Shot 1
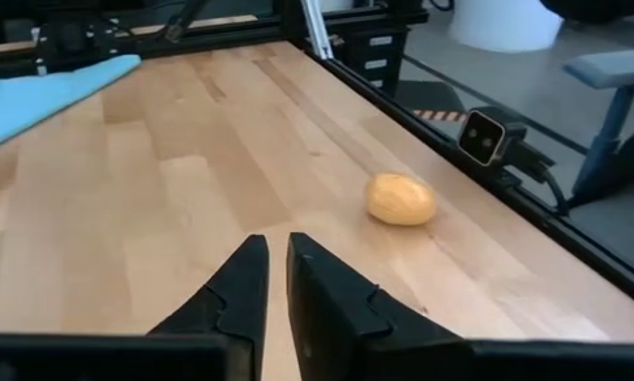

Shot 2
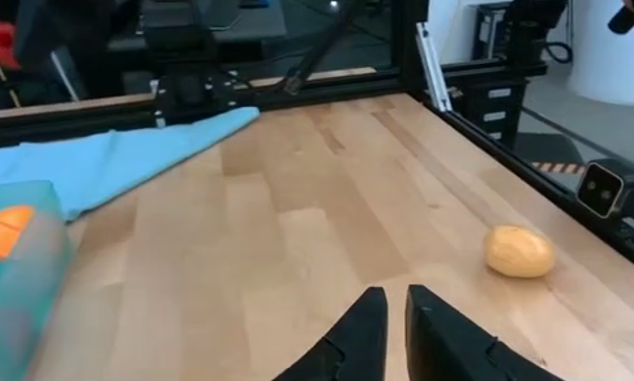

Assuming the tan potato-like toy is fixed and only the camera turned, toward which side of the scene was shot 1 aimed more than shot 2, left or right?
right
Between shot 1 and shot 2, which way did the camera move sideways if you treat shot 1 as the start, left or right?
left
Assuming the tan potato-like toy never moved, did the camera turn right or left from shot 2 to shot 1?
right
